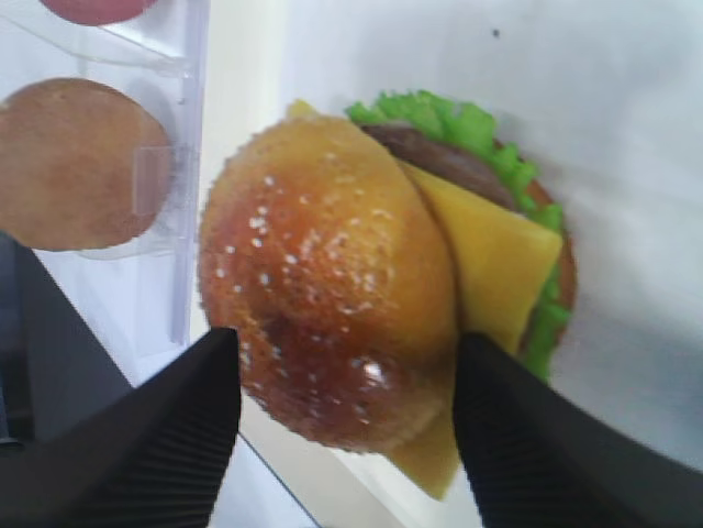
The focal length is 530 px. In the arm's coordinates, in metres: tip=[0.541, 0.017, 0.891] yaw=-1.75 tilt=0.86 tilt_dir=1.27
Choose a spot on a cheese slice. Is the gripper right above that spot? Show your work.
Cheese slice: at (483, 257)
Where the gripper would land: (352, 357)
Offset right in the image ≈ 0.016 m
Offset up in the image ≈ 0.023 m
Image right, in the arm's axes = (cos(yaw), sin(yaw)) = (cos(-1.75), sin(-1.75)) = (-0.178, -0.984)
Image up, in the arm's axes = (-sin(yaw), cos(yaw)) = (0.984, -0.178)
Move = offset right × image right + offset up × image up = 0.016 × (-0.178, -0.984) + 0.023 × (0.984, -0.178) = (0.020, -0.020) m
Goal = tip + move = (0.541, 0.017) + (0.020, -0.020) = (0.561, -0.003) m
Length of the move = √(0.020² + (-0.020)²) = 0.028 m
Lined up (within 0.02 m)? 0.028 ≥ 0.02, so no
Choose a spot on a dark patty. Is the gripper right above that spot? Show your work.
Dark patty: at (434, 160)
Where the gripper would land: (352, 357)
Offset right in the image ≈ -0.004 m
Offset up in the image ≈ 0.042 m
Image right, in the arm's axes = (cos(yaw), sin(yaw)) = (cos(-1.75), sin(-1.75)) = (-0.178, -0.984)
Image up, in the arm's axes = (-sin(yaw), cos(yaw)) = (0.984, -0.178)
Move = offset right × image right + offset up × image up = -0.004 × (-0.178, -0.984) + 0.042 × (0.984, -0.178) = (0.042, -0.004) m
Goal = tip + move = (0.541, 0.017) + (0.042, -0.004) = (0.583, 0.013) m
Length of the move = √(0.042² + (-0.004)²) = 0.042 m
Lined up (within 0.02 m)? 0.042 ≥ 0.02, so no
